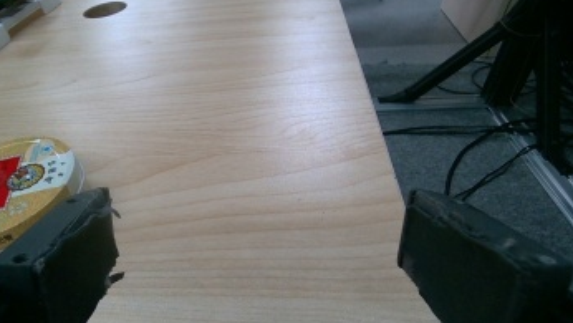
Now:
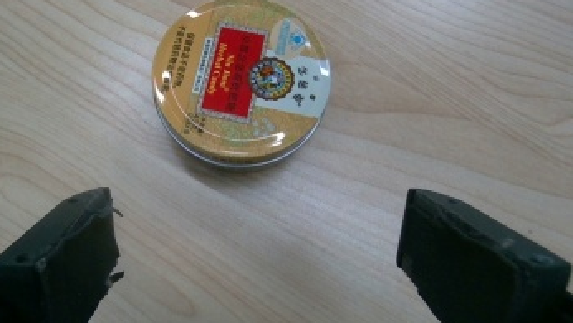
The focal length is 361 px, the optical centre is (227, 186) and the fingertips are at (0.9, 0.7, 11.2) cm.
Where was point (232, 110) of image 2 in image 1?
out of view
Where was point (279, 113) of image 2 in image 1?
[32, 194]
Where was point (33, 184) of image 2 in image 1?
out of view
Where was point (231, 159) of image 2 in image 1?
out of view
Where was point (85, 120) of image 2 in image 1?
out of view
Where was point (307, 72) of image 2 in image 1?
[55, 162]
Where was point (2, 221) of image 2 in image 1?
out of view
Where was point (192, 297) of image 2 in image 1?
out of view
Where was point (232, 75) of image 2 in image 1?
out of view
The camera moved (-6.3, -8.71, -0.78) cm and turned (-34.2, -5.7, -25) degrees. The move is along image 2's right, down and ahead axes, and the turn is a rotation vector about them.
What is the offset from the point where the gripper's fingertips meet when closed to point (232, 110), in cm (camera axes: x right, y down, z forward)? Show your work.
Match in image 1: out of view, so can't triangulate
Depth ≈ 13.4 cm
Right of the camera = (x - centre x) * depth / focal length = (232 - 227) * 13.4 / 361 = 0.2 cm
Down from the camera = (y - centre y) * depth / focal length = (110 - 186) * 13.4 / 361 = -2.8 cm
From the fingertips = (right, down, depth) - fingertips = (0.2, -2.8, 13.4) - (0.9, 0.7, 11.2) = (-0.7, -3.5, 2.2) cm
Between the fingers? no
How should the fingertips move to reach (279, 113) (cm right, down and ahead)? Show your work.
Match in image 1: (32, 194)
Lens distortion: small
Corrected for the turn = (32, 194) rotated by (34.2, 5.7, 25) degrees = (103, -138)
Disparity in y = -138 - 113 = -251 px
Pixels from centre = -138 - 186 = -324 px
Depth = (focal length * move down - pixels from centre * move ahead) / disparity = (361 * (-8.71) - (-324) * (-0.78)) / (-251) = (-3144.31 - 252.72) / (-251) = -3397.03 / (-251) = 13.5 cm
Right of the camera = (x - centre x) * depth / focal length = (279 - 227) * 13.5 / 361 = 1.9 cm
Down from the camera = (y - centre y) * depth / focal length = (113 - 186) * 13.5 / 361 = -2.7 cm
From the fingertips = (right, down, depth) - fingertips = (1.9, -2.7, 13.5) - (0.9, 0.7, 11.2) = (1.0, -3.4, 2.3) cm
Between the fingers? no
